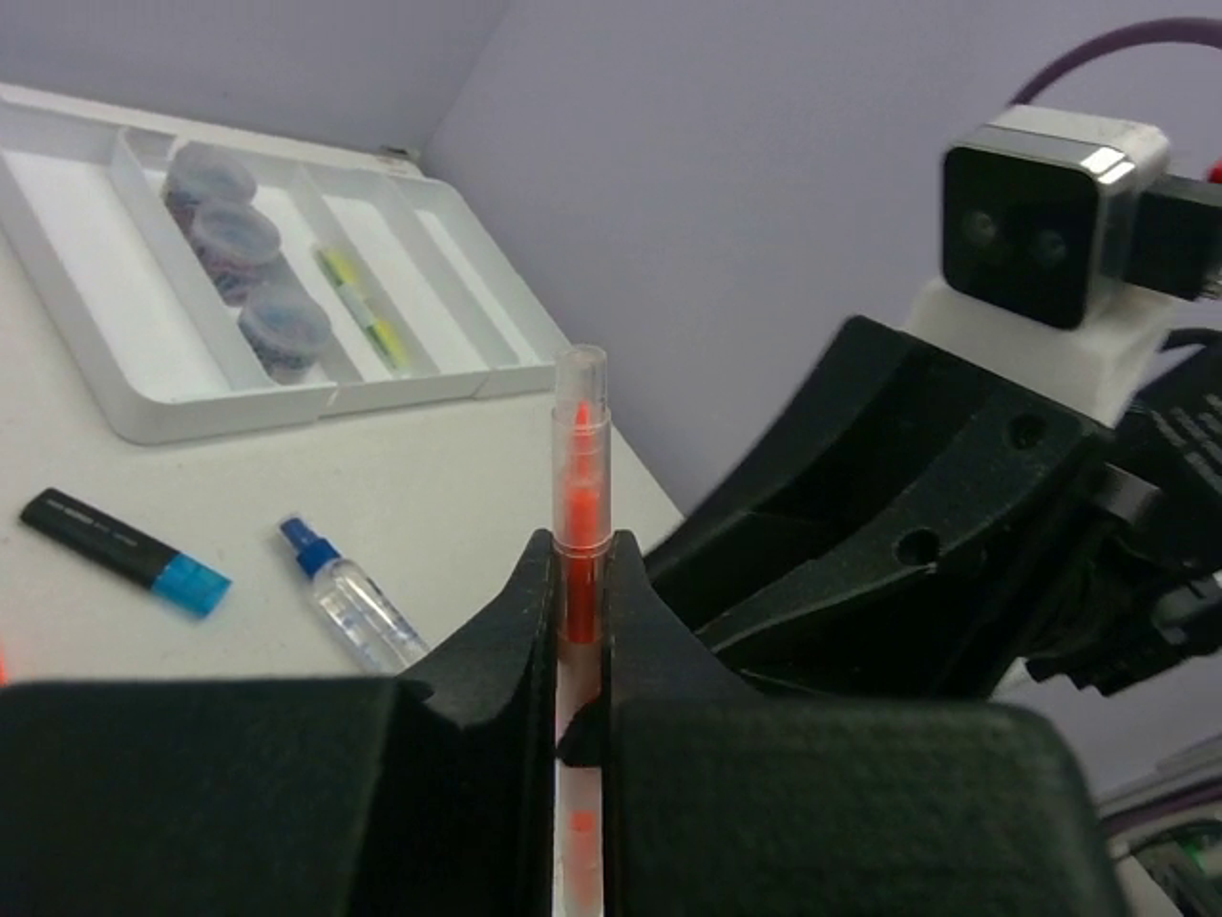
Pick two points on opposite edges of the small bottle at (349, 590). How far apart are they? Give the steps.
Physical size ≈ 3.6 cm
Edges: (321, 615), (368, 575)
Apparent size = √((368 − 321)² + (615 − 575)²) = 62 px
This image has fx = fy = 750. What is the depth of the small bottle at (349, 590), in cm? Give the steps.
Depth = focal length × physical size ÷ apparent size = 750 × 3.6 ÷ 62 = 43.5 cm
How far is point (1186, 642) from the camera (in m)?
0.259
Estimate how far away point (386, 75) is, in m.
0.829
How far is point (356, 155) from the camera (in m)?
0.837
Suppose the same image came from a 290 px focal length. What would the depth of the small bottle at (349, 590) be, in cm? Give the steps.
Depth = focal length × physical size ÷ apparent size = 290 × 3.6 ÷ 62 = 16.8 cm
